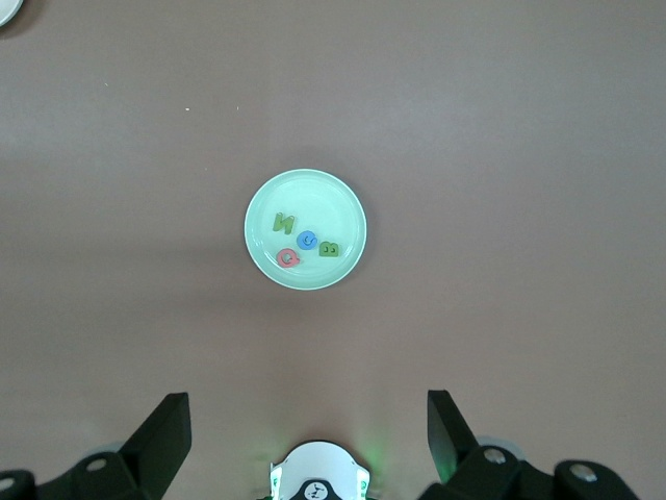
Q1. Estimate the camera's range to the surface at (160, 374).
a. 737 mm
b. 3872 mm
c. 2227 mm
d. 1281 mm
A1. a. 737 mm

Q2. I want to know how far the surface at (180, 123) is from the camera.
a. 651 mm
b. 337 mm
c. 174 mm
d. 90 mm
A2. a. 651 mm

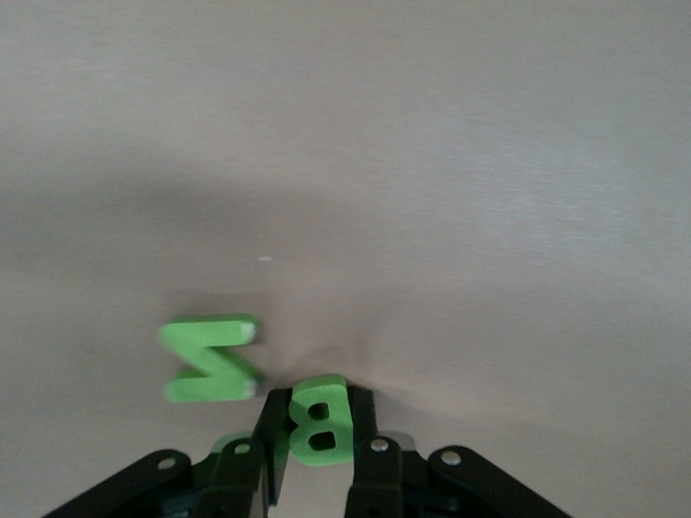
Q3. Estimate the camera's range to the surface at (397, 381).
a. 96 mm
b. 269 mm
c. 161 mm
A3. c. 161 mm

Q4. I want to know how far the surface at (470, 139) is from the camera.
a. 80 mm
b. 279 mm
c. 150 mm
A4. c. 150 mm

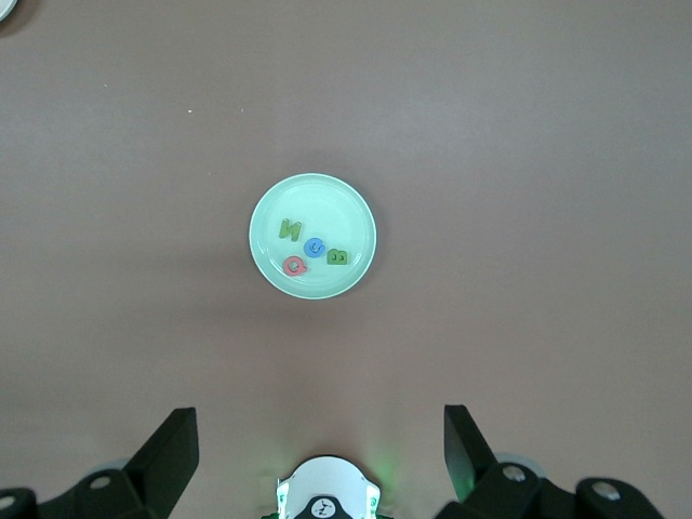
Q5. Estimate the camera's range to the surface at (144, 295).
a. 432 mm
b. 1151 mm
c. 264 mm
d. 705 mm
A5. d. 705 mm

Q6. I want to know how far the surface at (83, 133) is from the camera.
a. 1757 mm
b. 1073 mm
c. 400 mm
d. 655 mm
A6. d. 655 mm

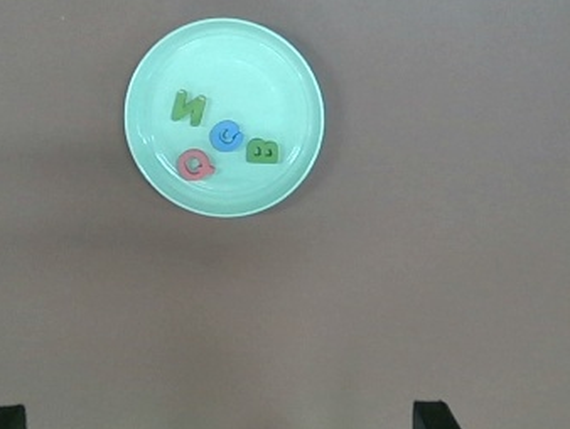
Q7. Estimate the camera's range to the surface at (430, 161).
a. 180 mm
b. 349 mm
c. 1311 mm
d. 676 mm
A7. d. 676 mm

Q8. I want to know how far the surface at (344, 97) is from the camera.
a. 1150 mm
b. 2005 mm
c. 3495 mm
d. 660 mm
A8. d. 660 mm

